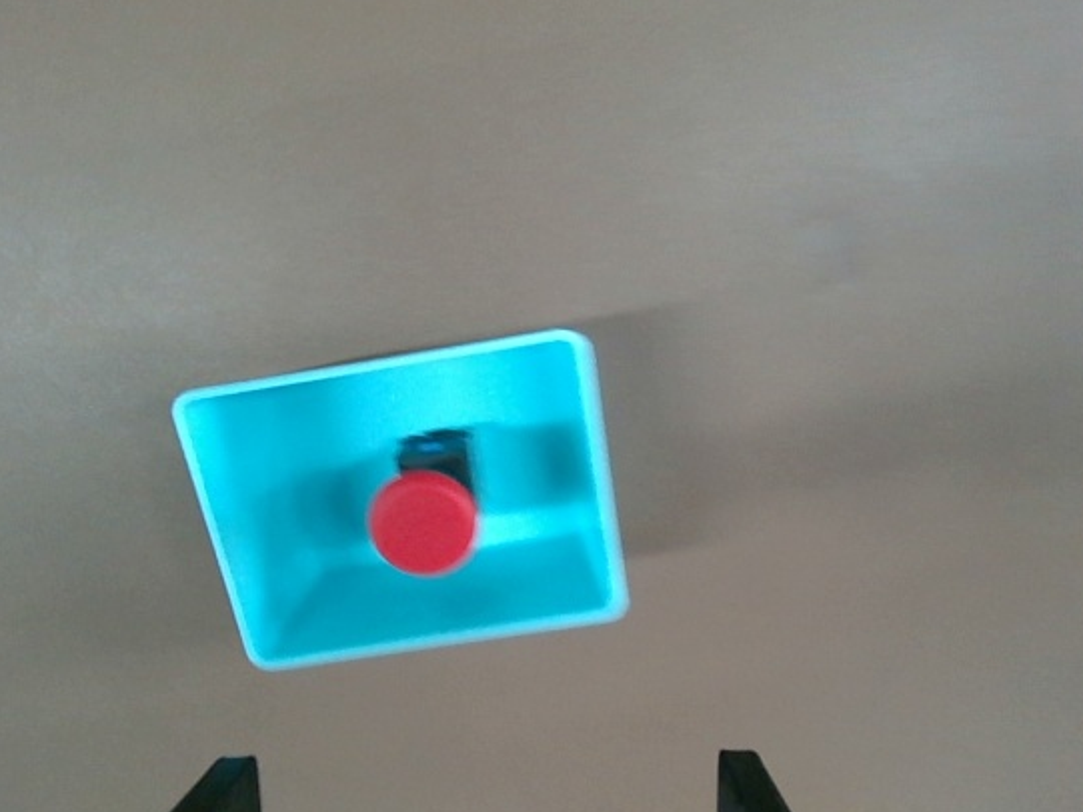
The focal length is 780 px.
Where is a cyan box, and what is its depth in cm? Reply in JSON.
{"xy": [297, 441], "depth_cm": 33.4}
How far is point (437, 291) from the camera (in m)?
0.319
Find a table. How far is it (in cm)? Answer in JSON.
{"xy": [485, 781], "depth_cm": 38.8}
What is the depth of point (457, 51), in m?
0.293
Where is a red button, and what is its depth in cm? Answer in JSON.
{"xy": [423, 527], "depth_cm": 26.8}
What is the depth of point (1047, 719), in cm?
38.2
